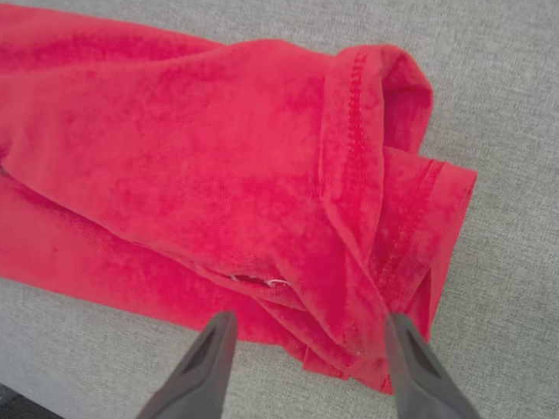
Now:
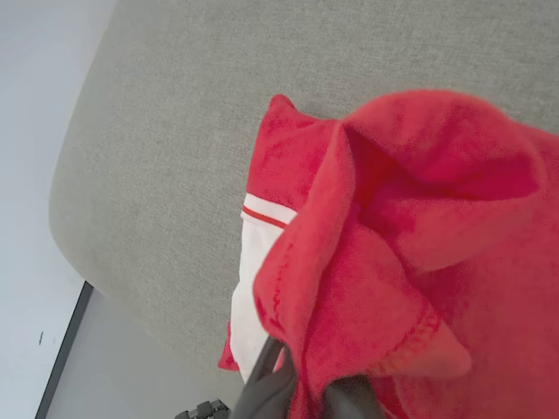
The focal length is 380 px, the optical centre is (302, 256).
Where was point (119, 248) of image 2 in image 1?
out of view
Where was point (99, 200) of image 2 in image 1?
out of view
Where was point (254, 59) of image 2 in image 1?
out of view
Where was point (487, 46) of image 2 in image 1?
out of view
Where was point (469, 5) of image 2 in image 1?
out of view
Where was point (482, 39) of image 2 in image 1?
out of view
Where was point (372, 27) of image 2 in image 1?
out of view
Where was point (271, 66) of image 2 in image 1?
out of view
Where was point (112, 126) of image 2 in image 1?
out of view
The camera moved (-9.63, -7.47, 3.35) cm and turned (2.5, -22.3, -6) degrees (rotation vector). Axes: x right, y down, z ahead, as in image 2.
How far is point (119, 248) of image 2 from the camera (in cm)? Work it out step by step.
Match in image 1: out of view, so can't triangulate
Depth by eye ≈ 37.9 cm
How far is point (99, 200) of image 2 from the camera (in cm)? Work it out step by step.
Match in image 1: out of view, so can't triangulate
Depth by eye ≈ 41.2 cm
